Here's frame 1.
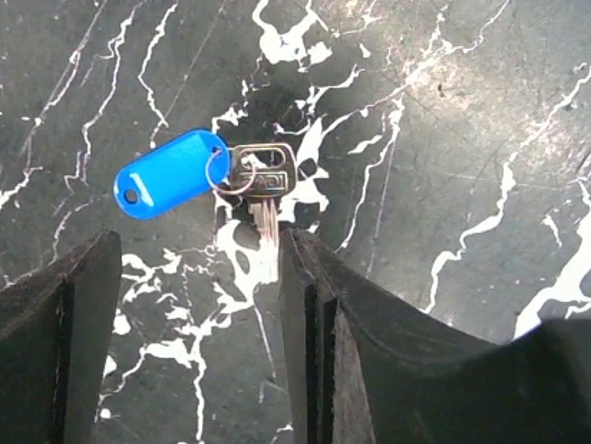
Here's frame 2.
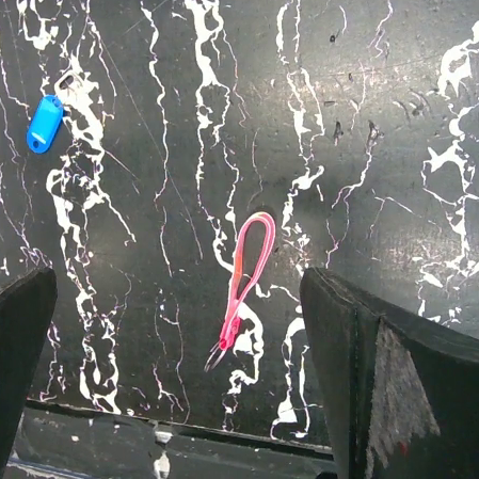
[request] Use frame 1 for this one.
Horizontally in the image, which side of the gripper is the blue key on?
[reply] Left.
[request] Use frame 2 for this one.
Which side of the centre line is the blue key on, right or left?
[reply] Left.
